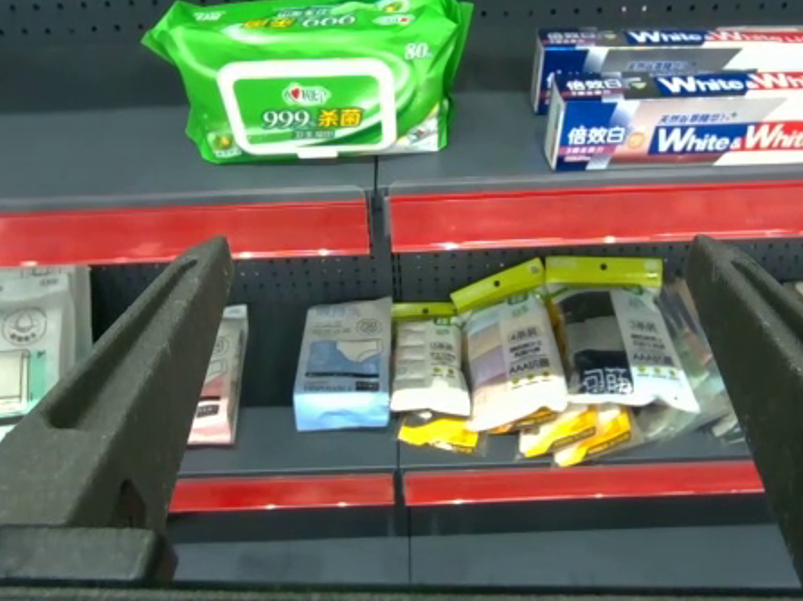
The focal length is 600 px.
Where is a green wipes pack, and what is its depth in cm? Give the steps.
Position in the image: (317, 72)
Opposite edges: (185, 84), (456, 67)
Span in pixels = sqrt((456 - 185)^2 + (84 - 67)^2) = 272 px
Physical span: about 18.4 cm
Depth = focal length * physical span / span in pixels = 600 * 18.4 / 272 = 40.6 cm
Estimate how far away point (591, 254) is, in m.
0.87
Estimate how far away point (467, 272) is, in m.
0.87
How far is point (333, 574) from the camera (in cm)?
97.3
